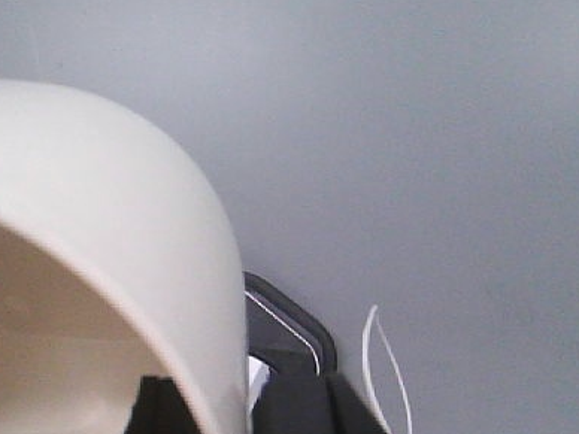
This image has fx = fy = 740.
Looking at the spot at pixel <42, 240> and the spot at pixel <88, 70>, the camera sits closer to the spot at pixel <42, 240>.
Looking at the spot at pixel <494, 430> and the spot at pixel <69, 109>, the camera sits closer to the spot at pixel <69, 109>.
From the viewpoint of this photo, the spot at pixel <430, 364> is 111 cm away.
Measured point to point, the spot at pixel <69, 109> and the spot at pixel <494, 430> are 108 cm apart.
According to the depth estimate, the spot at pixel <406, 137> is 113 cm from the camera.
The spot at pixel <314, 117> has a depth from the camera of 110 cm.
